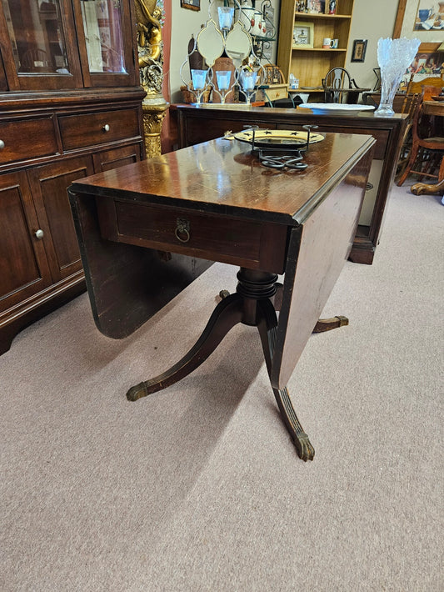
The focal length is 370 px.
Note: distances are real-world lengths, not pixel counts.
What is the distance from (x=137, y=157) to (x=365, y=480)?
70.6 inches

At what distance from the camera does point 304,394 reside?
1319 mm

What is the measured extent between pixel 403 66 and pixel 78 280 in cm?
199

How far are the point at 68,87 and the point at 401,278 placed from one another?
191 centimetres

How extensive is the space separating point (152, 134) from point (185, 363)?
1562 mm

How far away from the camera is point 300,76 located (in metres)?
5.04

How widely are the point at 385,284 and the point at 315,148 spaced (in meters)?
1.07

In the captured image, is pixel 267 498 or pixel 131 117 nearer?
pixel 267 498

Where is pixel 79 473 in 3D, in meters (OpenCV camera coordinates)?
(-0.40, 0.50, 1.04)

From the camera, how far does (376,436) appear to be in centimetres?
117

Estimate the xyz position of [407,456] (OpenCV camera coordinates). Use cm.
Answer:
(55, 48, 110)

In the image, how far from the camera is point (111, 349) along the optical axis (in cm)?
151

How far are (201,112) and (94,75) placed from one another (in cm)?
83

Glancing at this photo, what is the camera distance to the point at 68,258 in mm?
1704

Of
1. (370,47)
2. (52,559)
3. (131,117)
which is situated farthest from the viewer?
(370,47)

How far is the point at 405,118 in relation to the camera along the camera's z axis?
187cm

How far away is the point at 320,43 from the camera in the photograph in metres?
4.90

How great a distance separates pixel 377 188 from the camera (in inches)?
85.1

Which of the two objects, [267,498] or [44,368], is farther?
[44,368]

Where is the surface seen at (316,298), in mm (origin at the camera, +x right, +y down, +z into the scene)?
(272, 8, 1071)

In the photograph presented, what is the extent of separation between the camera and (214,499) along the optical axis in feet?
3.22

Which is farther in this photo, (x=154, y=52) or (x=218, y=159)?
(x=154, y=52)

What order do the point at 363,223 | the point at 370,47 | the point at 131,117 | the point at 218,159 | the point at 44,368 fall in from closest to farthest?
the point at 218,159
the point at 44,368
the point at 131,117
the point at 363,223
the point at 370,47
